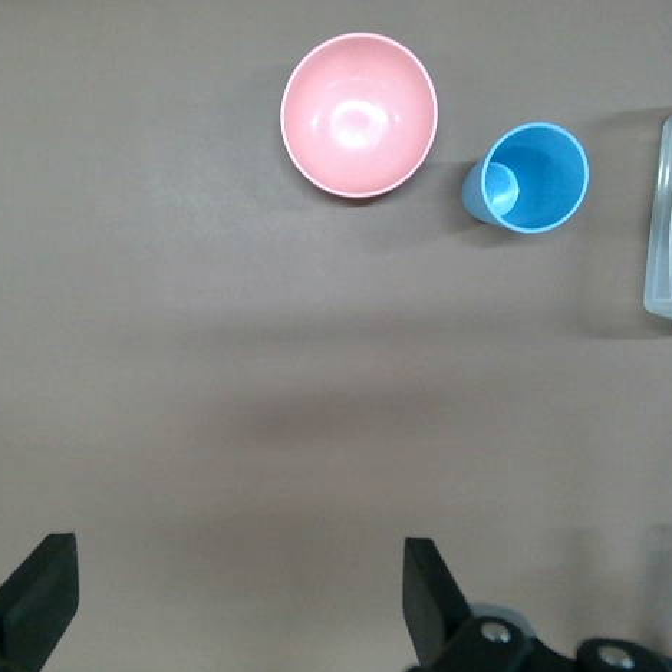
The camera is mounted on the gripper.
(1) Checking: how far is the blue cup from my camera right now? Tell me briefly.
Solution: I'd say 0.512 m.
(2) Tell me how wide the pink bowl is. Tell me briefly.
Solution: The pink bowl: about 0.134 m.
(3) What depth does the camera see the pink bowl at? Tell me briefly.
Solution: It's about 0.510 m away.
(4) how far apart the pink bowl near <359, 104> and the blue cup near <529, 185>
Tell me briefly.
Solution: I'd say 0.174 m.
